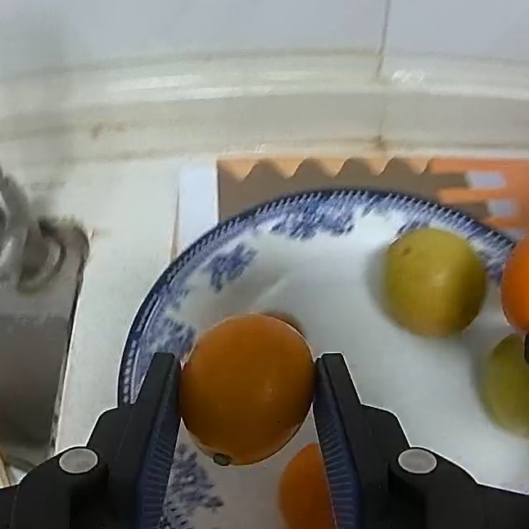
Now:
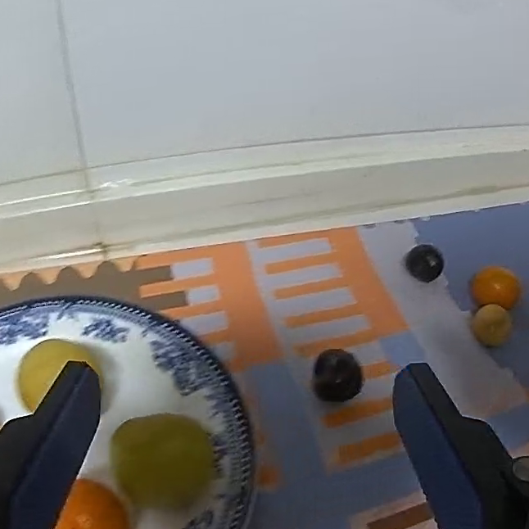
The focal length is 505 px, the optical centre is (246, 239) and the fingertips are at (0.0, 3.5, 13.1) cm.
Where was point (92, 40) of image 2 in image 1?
out of view
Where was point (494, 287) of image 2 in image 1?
out of view
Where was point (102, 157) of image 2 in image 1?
[399, 45]
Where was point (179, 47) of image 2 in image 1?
out of view
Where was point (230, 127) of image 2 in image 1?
[527, 41]
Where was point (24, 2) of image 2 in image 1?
out of view
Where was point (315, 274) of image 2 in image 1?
out of view
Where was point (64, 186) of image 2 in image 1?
[349, 67]
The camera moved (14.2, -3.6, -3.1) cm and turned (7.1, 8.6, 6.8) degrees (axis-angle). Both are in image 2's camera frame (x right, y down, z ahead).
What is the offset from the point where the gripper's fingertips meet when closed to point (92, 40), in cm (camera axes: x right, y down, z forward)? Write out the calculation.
Match in image 1: out of view, so can't triangulate
Depth by eye ≈ 29.0 cm
Right of the camera ≈ -9.7 cm
Down from the camera ≈ -12.5 cm
From the fingertips = (right, down, depth) - fingertips = (-9.7, -12.5, 29.0) - (0.0, 3.5, 13.1) = (-9.7, -16.0, 15.9) cm
Would the fingertips close on that exact spot? no
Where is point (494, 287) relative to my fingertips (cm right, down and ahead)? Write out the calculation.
Match in image 1: out of view, so can't triangulate
Depth by eye ≈ 31.2 cm
Right of the camera ≈ 16.8 cm
Down from the camera ≈ 3.2 cm
From the fingertips = (right, down, depth) - fingertips = (16.8, 3.2, 31.2) - (0.0, 3.5, 13.1) = (16.8, -0.3, 18.1) cm
Would the fingertips close on that exact spot? no
